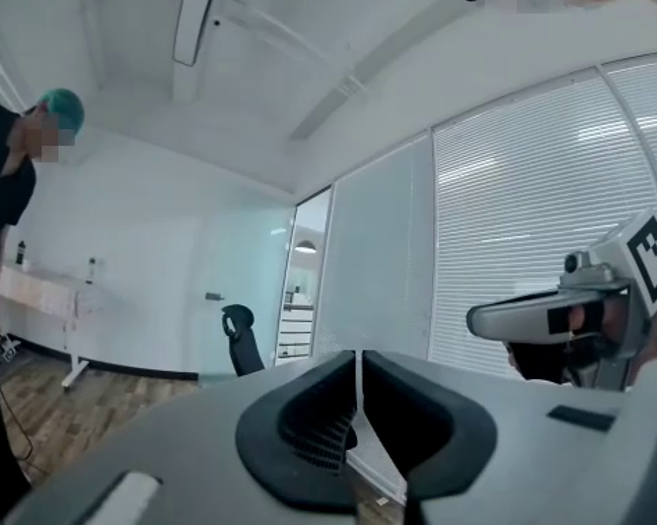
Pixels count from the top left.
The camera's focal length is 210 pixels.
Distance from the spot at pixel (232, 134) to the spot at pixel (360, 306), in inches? Around 109.5 in, point to point.
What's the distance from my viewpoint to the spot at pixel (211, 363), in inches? The camera is 89.3 in from the spot at pixel (211, 363).
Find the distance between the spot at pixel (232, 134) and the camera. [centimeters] 249.6 cm or so.
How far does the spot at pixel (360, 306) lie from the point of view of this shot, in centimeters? I'd say 148.3 cm.
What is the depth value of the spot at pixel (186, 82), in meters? Approximately 1.807 m.
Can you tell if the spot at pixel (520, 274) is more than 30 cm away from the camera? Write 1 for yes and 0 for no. 1
